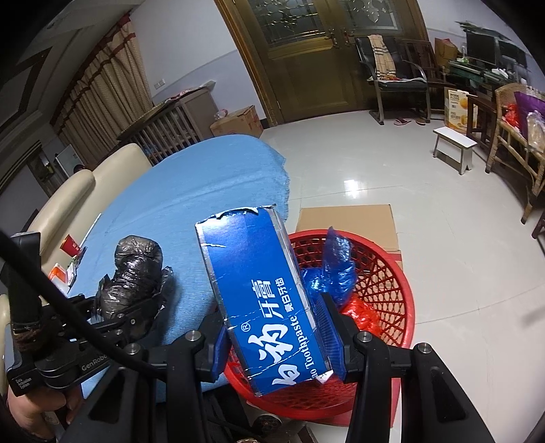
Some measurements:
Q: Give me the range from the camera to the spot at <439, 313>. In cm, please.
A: 54.0
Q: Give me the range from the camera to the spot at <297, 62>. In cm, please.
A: 189.1
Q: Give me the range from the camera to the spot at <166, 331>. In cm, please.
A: 19.1
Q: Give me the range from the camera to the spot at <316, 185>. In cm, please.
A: 133.8
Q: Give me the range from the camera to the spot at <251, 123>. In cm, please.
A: 219.5
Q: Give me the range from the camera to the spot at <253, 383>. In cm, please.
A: 7.4
